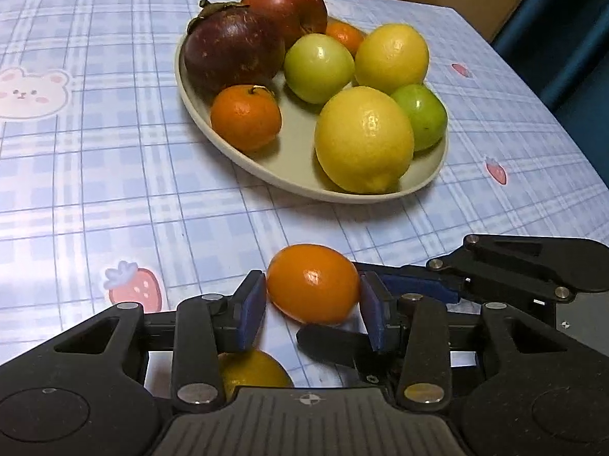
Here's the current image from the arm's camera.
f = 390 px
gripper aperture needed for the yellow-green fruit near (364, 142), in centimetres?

5 centimetres.

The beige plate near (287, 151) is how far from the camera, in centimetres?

24 centimetres.

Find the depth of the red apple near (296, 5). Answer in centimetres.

25 centimetres.

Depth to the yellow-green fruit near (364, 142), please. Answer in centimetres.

20 centimetres.

